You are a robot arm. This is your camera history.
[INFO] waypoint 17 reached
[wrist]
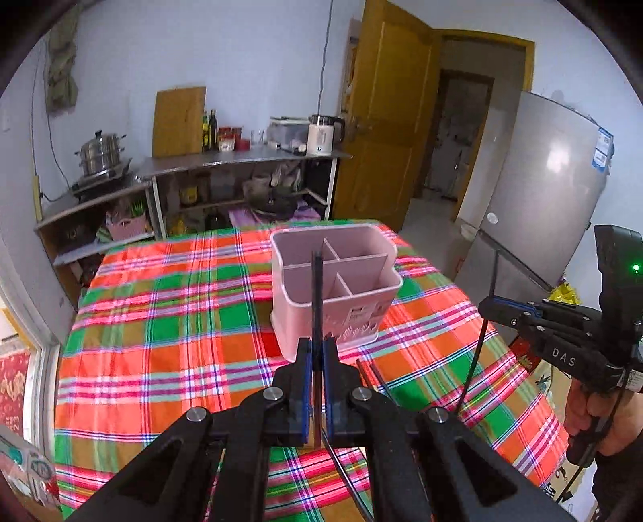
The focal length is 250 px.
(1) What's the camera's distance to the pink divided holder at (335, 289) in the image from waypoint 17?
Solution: The camera is 30.5 cm from the pink divided holder at (335, 289) in the image from waypoint 17.
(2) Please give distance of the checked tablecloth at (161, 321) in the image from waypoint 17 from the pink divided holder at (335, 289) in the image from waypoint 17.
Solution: 26.6 cm
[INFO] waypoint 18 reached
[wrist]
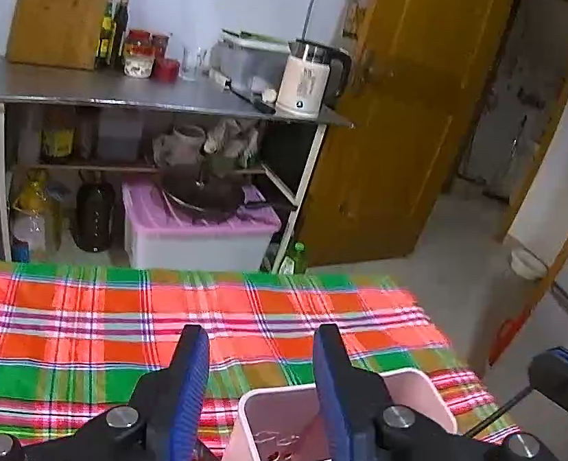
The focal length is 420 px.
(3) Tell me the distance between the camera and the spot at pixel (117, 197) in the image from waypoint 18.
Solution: It's 153.9 cm away.
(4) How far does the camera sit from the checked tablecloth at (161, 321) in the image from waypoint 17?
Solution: It's 31.9 cm away.
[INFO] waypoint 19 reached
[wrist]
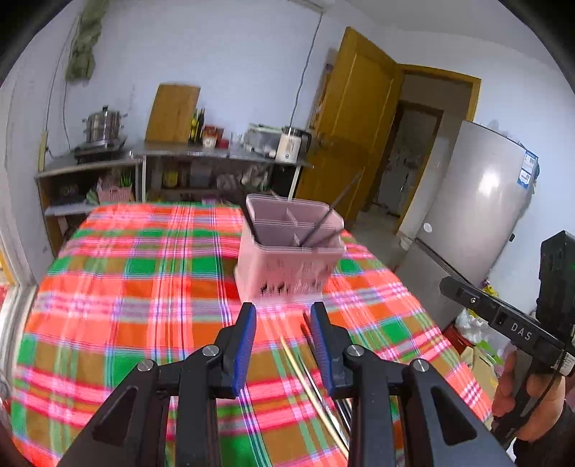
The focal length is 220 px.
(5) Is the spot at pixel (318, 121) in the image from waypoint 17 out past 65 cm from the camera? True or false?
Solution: True
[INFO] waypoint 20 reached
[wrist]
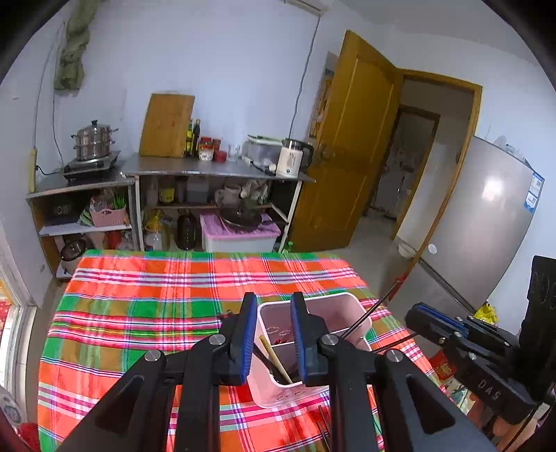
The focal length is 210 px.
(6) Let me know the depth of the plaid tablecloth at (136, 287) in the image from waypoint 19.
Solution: Roughly 28.5 cm.
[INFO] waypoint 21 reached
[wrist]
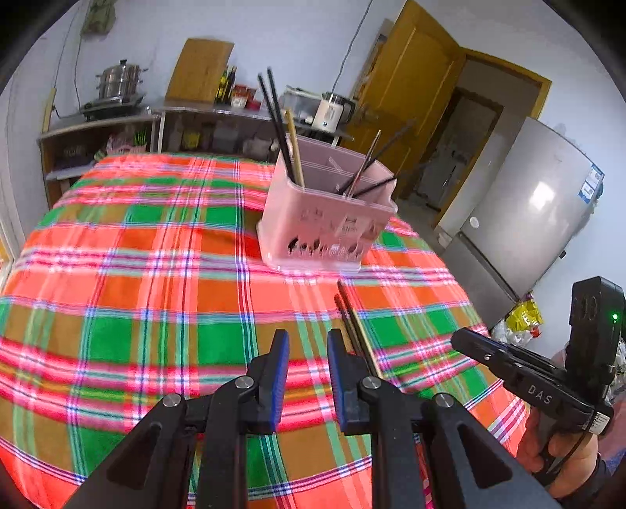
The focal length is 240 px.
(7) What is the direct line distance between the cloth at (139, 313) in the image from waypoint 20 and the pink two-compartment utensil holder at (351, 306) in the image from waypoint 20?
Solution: I get 35.9 cm.
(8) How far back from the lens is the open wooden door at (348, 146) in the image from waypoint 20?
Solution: Maybe 150.2 cm.
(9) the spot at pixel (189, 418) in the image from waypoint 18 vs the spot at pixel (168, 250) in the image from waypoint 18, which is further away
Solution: The spot at pixel (168, 250) in the image from waypoint 18.
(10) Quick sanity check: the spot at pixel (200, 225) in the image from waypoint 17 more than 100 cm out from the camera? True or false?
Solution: True
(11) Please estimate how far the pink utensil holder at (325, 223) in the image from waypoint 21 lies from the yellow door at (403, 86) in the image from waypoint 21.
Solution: Around 170.9 cm, point to point.
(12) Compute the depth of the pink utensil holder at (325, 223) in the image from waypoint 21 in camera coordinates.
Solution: Maybe 26.9 cm.
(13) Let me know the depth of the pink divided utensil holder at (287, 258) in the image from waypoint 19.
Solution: Looks like 29.9 cm.
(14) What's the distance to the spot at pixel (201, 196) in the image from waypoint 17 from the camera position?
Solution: Maybe 137.6 cm.
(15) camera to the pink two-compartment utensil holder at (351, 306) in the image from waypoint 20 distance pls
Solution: 29.2 cm or so.
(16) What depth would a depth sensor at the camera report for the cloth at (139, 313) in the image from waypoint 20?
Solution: It's 31.3 cm away.
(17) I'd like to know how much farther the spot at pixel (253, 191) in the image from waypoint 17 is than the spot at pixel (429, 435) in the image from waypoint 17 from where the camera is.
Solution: It's 144.7 cm farther away.
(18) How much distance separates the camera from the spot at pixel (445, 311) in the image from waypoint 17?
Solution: The depth is 41.5 cm.
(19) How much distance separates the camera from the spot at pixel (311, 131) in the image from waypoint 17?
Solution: Roughly 121.1 cm.
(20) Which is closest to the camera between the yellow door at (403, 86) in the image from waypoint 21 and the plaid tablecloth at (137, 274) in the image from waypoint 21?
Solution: The plaid tablecloth, I think.
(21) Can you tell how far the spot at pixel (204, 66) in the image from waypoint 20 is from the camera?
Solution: 103.1 cm.
